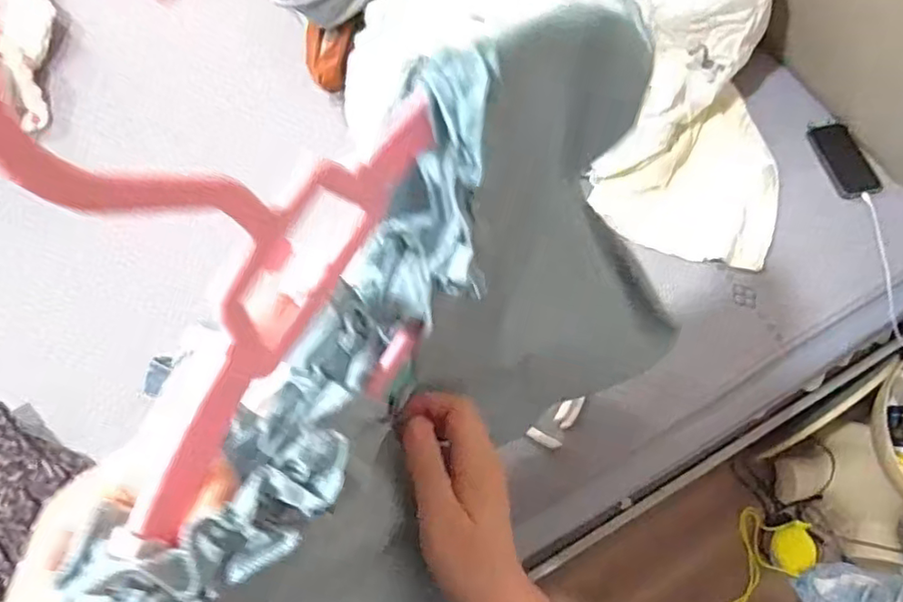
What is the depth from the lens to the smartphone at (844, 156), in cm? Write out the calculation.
Opposite edges: (817, 125), (860, 198)
Actual span across the line of sight ≈ 14.4 cm
Span in pixels = sqrt((860 - 817)^2 + (198 - 125)^2) = 85 px
Focal length ≈ 630 px
Depth = focal length * actual span / span in pixels = 630 * 14.4 / 85 = 106.7 cm
